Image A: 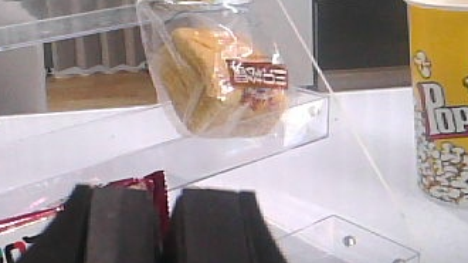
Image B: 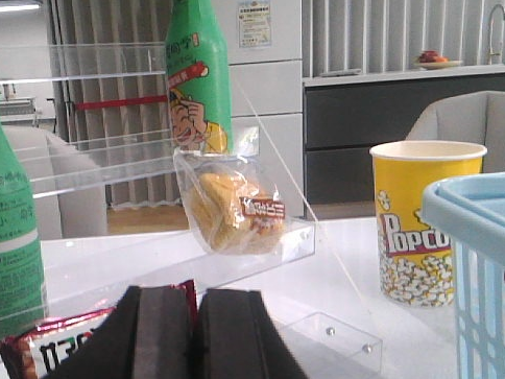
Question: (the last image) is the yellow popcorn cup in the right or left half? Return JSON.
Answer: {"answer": "right"}

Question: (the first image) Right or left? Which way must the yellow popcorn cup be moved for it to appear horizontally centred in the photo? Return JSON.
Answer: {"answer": "left"}

